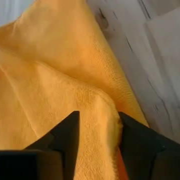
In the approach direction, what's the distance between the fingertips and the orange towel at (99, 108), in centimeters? around 2.3 cm
